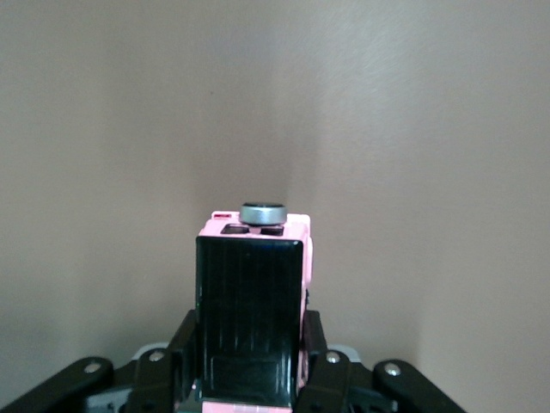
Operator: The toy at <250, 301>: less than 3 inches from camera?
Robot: no
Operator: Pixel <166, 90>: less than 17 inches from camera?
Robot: yes
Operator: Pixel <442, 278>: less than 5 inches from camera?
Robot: no
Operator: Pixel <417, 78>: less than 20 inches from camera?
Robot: yes
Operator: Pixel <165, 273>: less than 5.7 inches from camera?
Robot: no
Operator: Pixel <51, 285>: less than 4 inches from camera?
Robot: no
